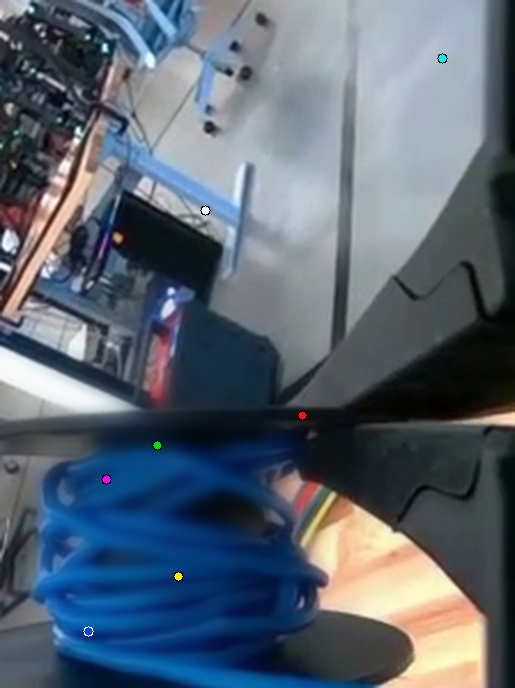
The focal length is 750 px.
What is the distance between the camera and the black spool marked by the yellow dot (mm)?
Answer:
Approximately 103mm
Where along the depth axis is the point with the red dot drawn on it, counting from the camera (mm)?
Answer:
Approximately 95mm
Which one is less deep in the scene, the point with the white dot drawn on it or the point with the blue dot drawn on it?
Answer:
The point with the blue dot drawn on it
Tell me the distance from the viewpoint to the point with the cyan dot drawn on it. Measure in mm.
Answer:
Approximately 2546mm
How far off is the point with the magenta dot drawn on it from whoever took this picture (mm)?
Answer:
Approximately 107mm
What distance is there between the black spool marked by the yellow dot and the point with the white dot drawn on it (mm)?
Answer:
Approximately 3631mm
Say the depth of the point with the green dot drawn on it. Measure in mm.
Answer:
Approximately 105mm
